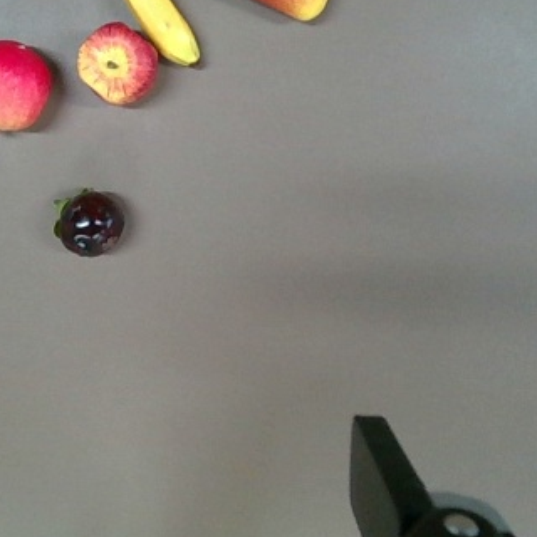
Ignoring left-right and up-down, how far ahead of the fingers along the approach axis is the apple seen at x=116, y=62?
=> 0.398 m
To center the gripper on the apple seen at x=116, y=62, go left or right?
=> Left
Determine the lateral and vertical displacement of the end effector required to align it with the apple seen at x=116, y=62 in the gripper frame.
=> Left: 0.061 m, up: 0.146 m
